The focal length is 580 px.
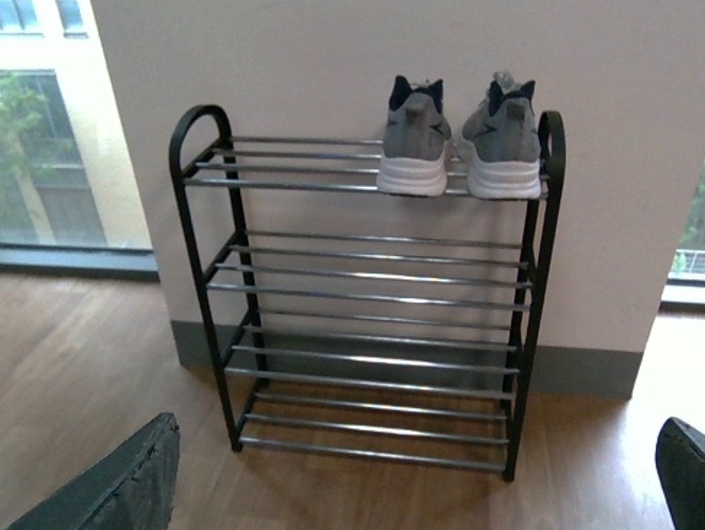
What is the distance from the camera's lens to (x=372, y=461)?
3.194 ft

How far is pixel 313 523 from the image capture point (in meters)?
0.871

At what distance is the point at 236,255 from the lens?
1.030 meters

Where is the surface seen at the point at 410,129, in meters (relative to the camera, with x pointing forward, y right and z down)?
(0.672, 0.067, -0.155)

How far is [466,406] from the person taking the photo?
3.513 ft

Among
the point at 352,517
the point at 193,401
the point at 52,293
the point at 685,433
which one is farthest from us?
the point at 52,293

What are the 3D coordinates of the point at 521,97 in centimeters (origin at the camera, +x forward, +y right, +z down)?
(64.0, 18.7, -18.3)

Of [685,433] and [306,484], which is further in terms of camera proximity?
[306,484]

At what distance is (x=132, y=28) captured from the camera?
85.3 cm

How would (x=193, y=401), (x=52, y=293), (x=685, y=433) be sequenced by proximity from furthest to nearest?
(x=52, y=293) → (x=193, y=401) → (x=685, y=433)

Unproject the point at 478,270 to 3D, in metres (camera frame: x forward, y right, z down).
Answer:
(0.971, 0.214, 0.009)

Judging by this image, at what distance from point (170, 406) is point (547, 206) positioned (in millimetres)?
810

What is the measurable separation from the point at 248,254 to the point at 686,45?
28.51 inches

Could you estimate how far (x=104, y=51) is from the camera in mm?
880

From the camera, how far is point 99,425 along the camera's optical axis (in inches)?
42.57

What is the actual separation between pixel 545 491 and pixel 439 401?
0.258 metres

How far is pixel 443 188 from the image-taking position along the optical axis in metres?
0.704

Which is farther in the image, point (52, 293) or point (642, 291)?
point (52, 293)

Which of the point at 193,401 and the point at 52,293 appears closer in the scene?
the point at 193,401

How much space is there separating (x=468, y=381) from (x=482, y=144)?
55.5cm

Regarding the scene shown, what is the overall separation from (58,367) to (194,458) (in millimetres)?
440

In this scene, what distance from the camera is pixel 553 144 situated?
65.8cm

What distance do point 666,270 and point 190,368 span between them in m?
0.927
